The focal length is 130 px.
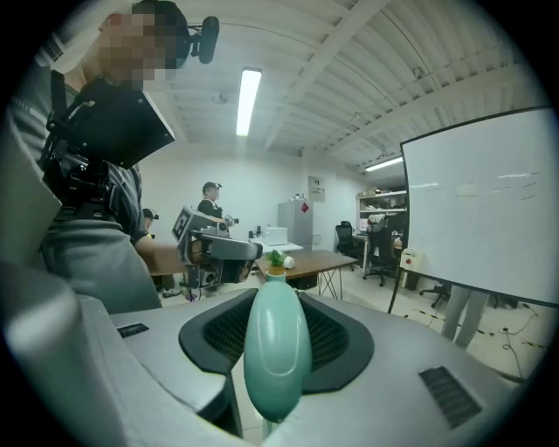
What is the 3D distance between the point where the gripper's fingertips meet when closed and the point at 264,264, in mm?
1368

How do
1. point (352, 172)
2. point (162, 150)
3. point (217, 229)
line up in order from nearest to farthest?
point (217, 229), point (162, 150), point (352, 172)

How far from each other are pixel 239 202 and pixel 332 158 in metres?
3.321

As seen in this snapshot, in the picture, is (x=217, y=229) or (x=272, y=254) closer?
(x=217, y=229)

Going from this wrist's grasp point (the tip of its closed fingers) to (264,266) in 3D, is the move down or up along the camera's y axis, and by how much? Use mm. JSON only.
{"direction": "down", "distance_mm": 418}

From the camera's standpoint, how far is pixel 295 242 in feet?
9.345

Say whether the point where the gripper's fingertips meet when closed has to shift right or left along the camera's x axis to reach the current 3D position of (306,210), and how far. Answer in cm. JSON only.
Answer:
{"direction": "right", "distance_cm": 67.8}

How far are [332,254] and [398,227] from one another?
2.599 meters

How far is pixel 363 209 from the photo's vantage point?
4357 mm

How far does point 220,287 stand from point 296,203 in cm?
235.0

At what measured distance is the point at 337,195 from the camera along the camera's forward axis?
13.111ft

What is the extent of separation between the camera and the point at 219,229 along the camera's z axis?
0.295 m

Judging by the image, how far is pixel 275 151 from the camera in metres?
3.461

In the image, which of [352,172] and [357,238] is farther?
[352,172]

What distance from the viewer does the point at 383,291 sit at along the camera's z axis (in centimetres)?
197.4

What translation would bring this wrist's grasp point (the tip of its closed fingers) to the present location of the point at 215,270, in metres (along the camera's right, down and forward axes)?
(-0.116, 0.043, 0.136)

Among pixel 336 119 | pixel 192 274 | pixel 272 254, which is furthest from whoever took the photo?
pixel 336 119

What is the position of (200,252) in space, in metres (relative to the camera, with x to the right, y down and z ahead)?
(-0.146, 0.059, 0.230)

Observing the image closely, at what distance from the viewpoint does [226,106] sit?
196.5 cm

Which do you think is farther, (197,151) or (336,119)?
(197,151)

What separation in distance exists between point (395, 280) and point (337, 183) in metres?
3.202

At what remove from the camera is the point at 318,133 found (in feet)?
9.405

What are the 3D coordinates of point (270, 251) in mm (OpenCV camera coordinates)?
(-98, 443, 1997)

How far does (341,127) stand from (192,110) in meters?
3.237

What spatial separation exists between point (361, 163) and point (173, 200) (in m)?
6.041

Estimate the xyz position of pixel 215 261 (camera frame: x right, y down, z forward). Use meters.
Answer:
(-0.121, 0.078, 0.242)

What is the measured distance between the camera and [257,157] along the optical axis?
328.2cm
